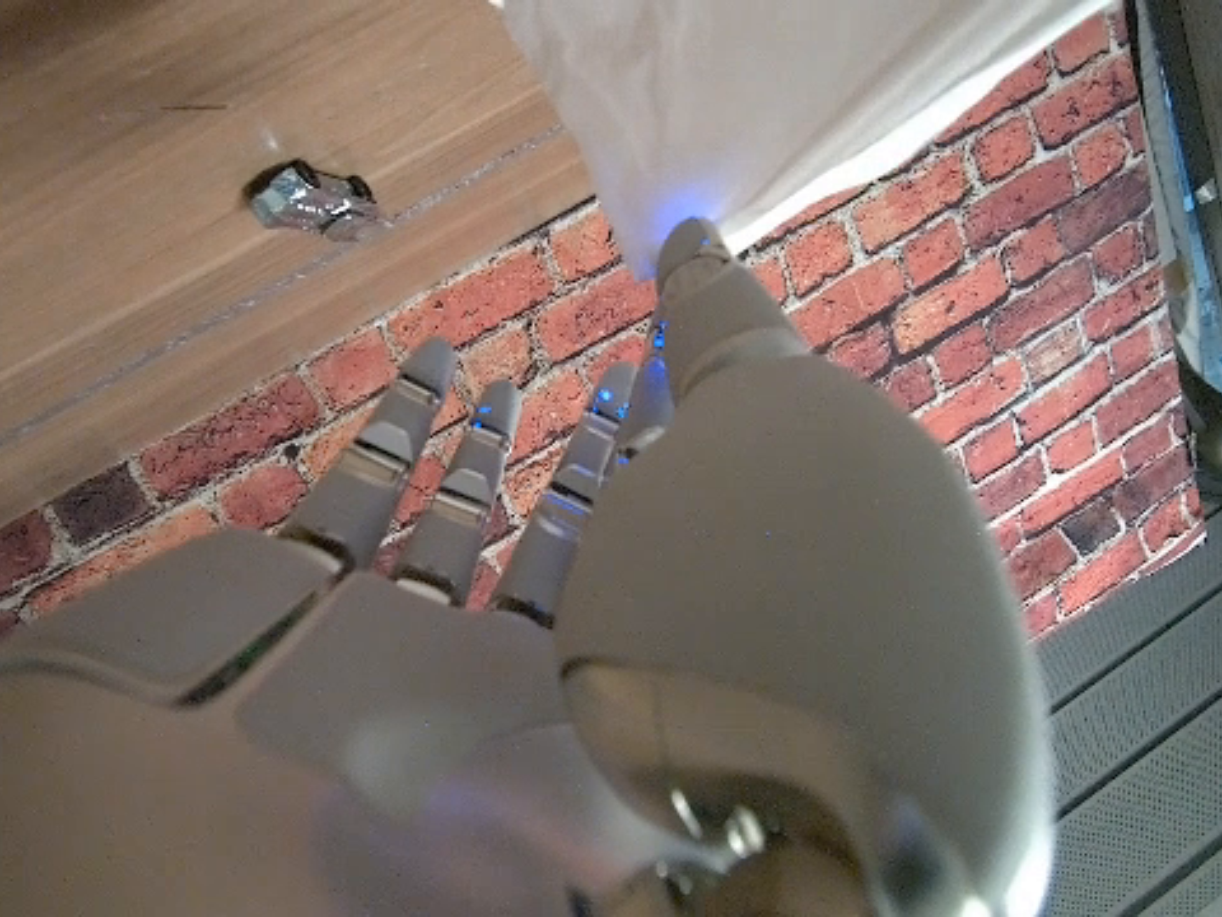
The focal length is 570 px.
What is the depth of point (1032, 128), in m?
0.753
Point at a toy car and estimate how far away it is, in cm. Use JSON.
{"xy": [311, 197], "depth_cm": 24.8}
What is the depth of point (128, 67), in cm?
15.2
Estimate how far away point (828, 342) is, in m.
0.736
